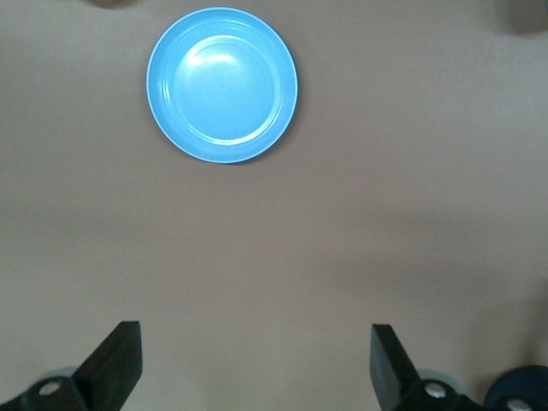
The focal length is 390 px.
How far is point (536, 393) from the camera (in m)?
0.572
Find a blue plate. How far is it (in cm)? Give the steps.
Location: (222, 85)
Endpoints: (222, 7), (222, 163)
Apparent span = 163 - 7 = 156 px
Actual span ≈ 20.2 cm
Depth = focal length * actual span / apparent span = 390 * 20.2 / 156 = 50.5 cm
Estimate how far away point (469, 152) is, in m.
0.550
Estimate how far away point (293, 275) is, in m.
0.596
